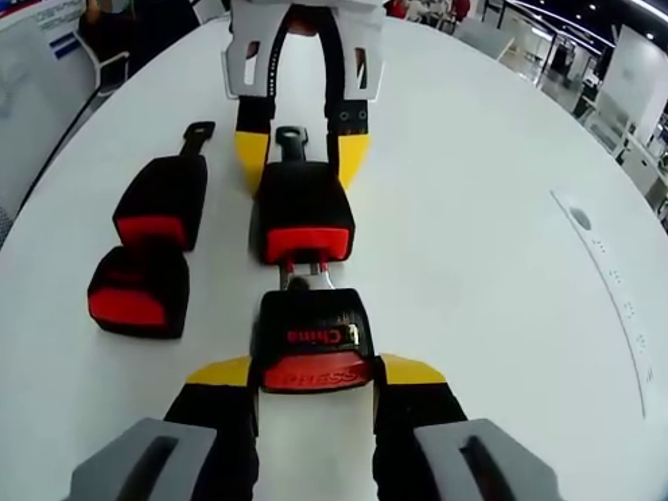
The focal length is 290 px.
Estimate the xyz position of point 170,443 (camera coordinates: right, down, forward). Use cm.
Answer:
(-3.8, 4.9, 4.9)

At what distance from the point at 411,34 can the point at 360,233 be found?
95.7 centimetres

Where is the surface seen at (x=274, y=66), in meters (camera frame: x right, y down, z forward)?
(-0.034, -0.110, 0.143)

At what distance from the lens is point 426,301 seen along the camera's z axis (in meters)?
0.165

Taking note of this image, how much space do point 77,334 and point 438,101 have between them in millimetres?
489

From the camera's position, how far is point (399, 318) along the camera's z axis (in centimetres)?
15.5

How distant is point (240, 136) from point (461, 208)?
18.2 centimetres

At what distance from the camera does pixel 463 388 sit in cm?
13.3

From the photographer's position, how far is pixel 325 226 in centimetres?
14.8

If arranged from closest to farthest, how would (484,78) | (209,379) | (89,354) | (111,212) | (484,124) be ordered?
(209,379)
(89,354)
(111,212)
(484,124)
(484,78)

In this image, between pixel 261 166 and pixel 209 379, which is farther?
pixel 261 166

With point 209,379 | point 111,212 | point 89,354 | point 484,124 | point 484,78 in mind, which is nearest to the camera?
point 209,379

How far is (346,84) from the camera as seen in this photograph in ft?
0.503

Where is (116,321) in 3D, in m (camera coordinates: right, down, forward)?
(-0.104, 0.036, 0.106)

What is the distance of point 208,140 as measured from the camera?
231 mm

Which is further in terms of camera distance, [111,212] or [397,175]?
[397,175]

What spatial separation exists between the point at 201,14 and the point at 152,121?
0.978 meters

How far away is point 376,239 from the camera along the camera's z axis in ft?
0.616

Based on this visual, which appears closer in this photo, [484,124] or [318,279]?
[318,279]

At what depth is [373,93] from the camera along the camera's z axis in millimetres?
163

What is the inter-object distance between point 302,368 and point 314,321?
22 millimetres

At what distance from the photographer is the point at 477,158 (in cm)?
28.8

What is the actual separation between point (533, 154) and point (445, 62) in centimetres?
36.8
